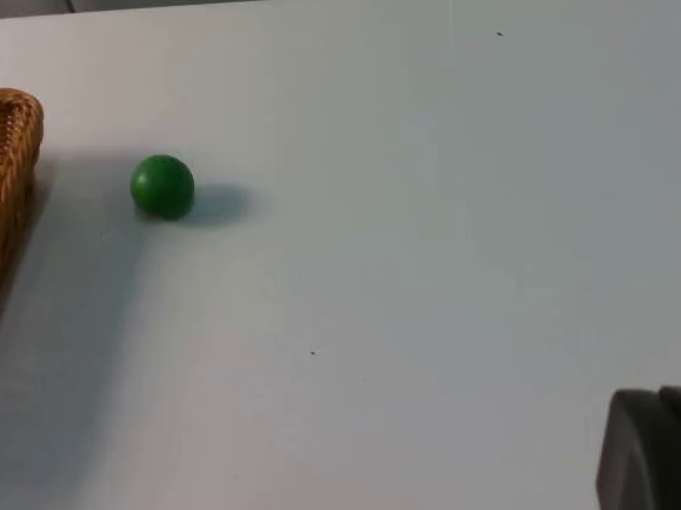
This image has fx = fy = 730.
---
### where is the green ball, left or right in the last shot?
Left.

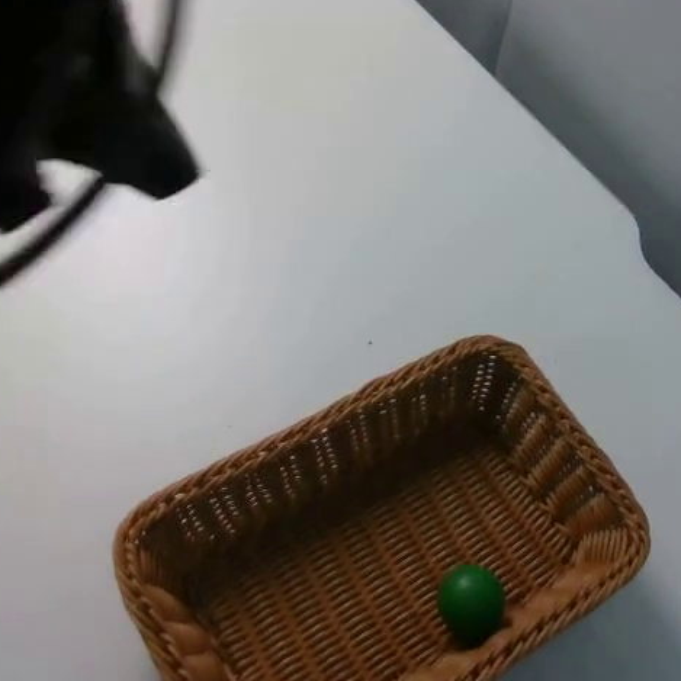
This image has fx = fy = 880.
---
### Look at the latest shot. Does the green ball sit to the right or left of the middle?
Right.

